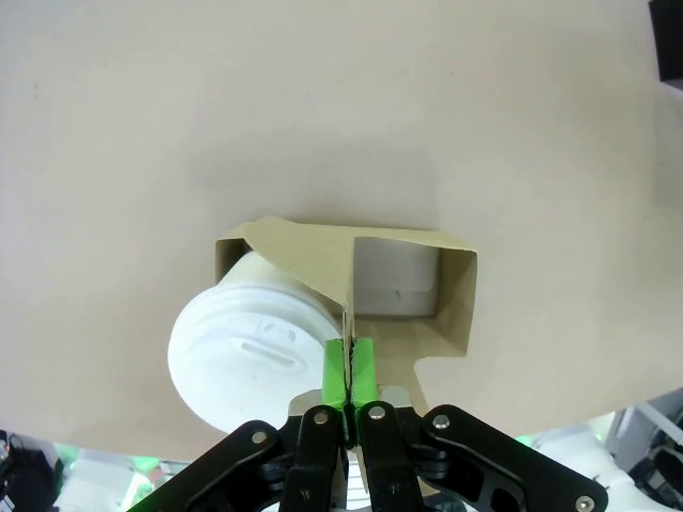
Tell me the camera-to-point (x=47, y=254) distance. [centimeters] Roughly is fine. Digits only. 32
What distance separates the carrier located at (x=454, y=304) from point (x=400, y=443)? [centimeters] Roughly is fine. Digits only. 26
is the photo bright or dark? it's bright, with the bottom edges looking a bit washed out.
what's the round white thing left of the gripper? a lid on a cup
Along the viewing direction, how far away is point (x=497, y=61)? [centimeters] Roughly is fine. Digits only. 31
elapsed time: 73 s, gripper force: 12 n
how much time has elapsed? 73 seconds have elapsed.
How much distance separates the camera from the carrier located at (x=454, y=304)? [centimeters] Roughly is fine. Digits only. 33
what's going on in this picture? a black gripper with green tips is pinching the middle of a cardboard cup carrier that has a white-lidded cup in one side, on a plain beige surface.
